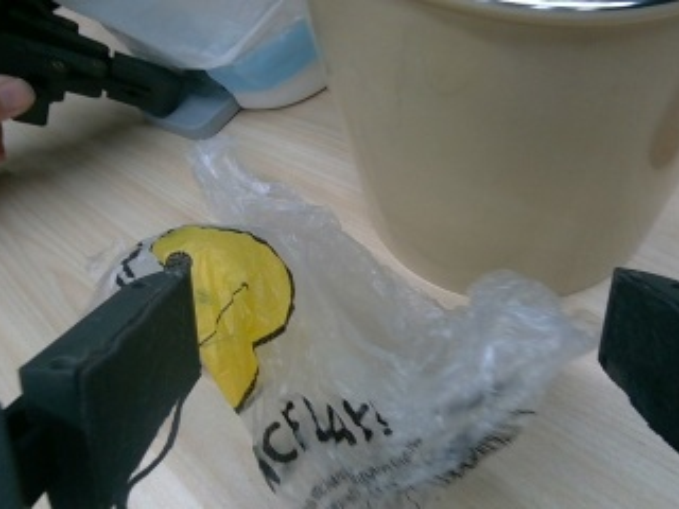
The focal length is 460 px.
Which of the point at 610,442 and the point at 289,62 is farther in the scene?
the point at 289,62

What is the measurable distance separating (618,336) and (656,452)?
0.312ft

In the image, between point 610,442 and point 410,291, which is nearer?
point 610,442

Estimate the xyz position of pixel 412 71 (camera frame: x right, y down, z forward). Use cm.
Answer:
(1.9, -4.7, 11.6)

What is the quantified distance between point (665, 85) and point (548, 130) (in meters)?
0.027

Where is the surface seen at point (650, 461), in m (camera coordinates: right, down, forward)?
(0.103, 0.069, 0.148)

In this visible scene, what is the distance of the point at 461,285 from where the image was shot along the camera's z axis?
19.1cm

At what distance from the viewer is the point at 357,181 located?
248mm

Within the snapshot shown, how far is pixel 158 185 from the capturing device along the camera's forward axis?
0.904 ft

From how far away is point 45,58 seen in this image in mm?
243

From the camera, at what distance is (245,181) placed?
0.259 meters

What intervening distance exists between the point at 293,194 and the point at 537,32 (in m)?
0.170

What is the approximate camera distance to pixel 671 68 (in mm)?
101

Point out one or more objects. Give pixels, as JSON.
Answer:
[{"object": "bag", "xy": [332, 350]}]

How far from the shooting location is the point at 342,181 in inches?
9.84

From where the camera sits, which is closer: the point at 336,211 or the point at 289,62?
the point at 336,211

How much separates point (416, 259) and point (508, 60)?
106 millimetres

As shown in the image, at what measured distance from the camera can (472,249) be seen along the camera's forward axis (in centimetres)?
16.7
